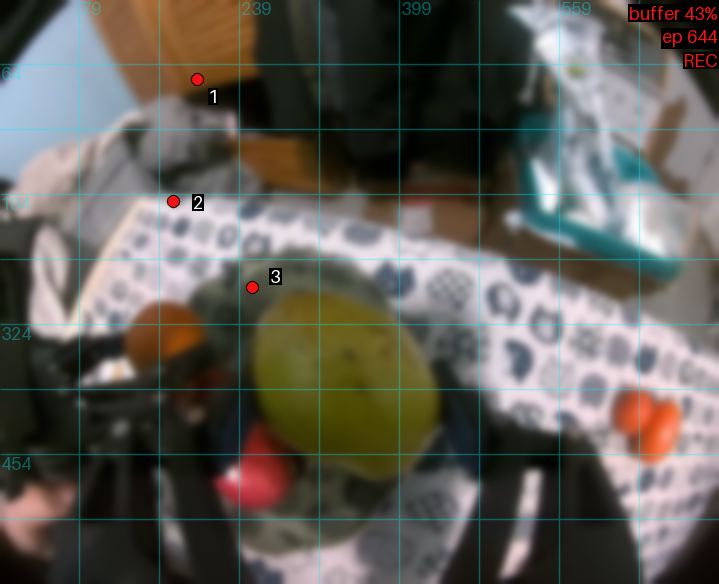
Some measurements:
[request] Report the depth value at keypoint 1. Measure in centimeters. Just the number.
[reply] 51.5
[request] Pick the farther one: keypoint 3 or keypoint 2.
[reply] keypoint 2
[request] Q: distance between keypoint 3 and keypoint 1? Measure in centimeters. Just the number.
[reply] 70.0
